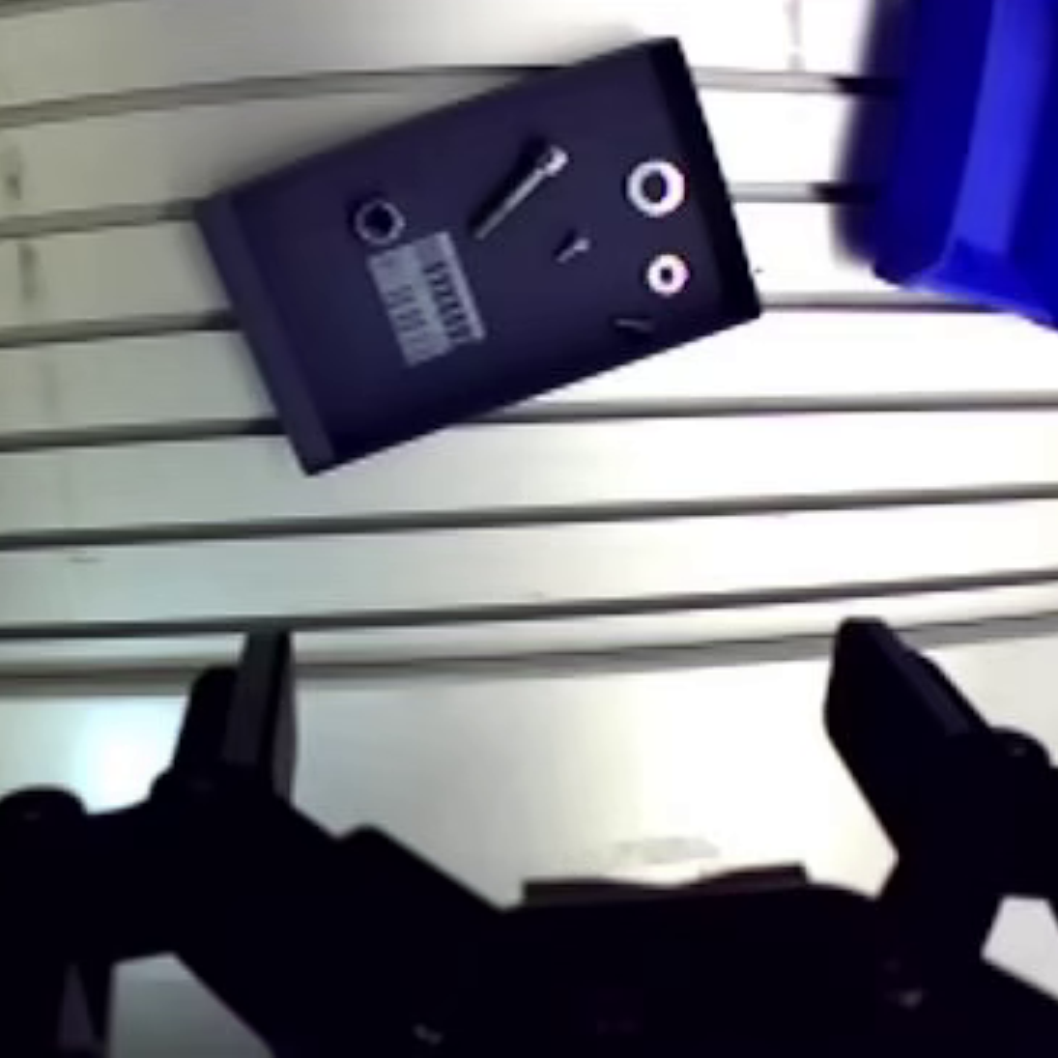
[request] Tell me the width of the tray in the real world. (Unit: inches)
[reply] Approx. 5.1 inches
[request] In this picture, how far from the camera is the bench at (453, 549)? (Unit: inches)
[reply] Approx. 20.6 inches
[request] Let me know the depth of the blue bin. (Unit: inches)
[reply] Approx. 15.5 inches
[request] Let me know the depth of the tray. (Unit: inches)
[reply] Approx. 19.1 inches
